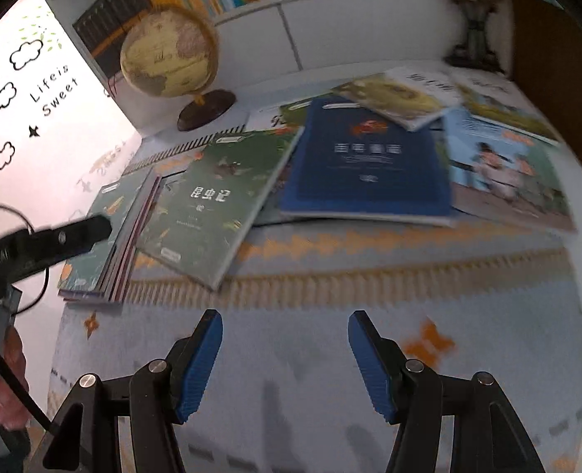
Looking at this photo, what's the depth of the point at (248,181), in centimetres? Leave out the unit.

29.0

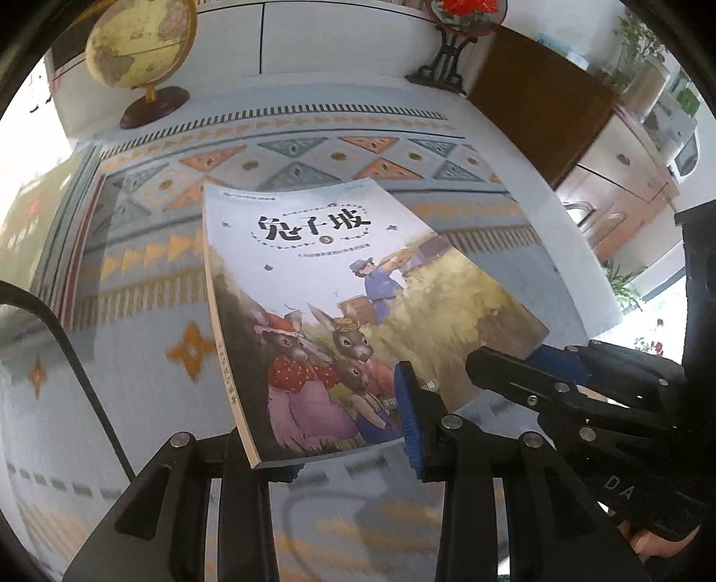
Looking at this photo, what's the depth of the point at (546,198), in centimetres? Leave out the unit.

34.8

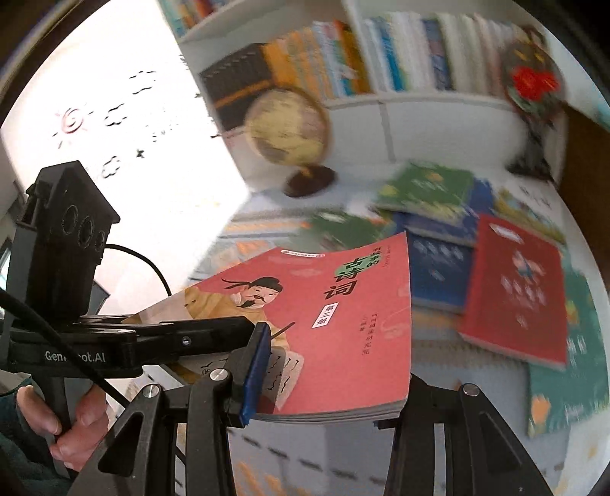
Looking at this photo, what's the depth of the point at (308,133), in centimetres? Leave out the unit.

40.8

